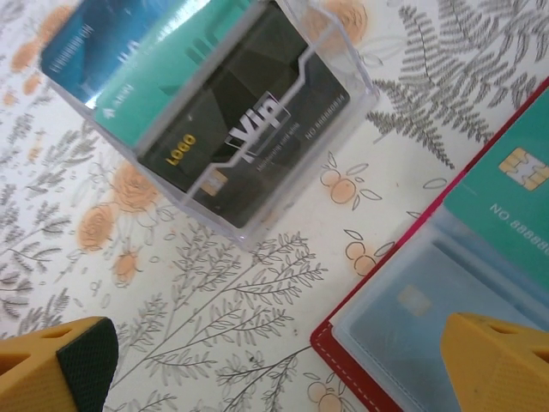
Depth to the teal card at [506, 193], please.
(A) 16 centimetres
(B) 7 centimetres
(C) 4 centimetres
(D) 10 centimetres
(D)
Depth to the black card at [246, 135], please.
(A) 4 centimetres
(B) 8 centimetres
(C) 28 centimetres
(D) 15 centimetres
(D)
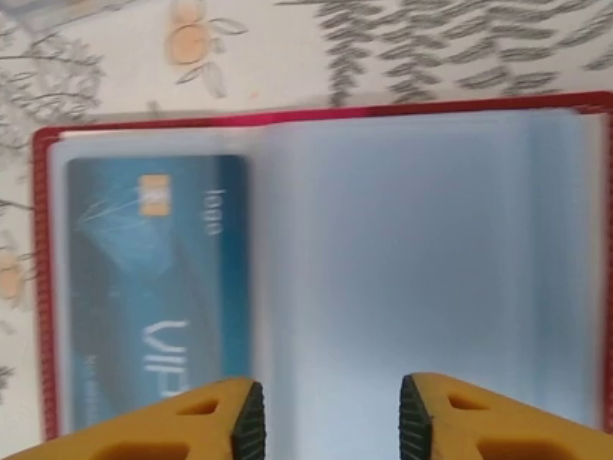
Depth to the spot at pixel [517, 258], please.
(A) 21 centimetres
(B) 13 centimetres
(B)
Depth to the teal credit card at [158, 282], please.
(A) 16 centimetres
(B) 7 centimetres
(A)
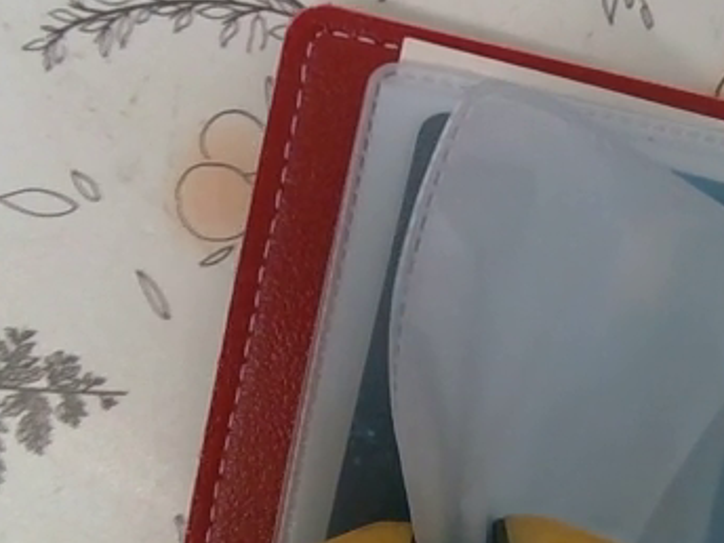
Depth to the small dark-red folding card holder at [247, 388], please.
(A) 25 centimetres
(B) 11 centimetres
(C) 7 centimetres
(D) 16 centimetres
(B)
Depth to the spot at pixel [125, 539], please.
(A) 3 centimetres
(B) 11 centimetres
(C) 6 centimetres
(B)
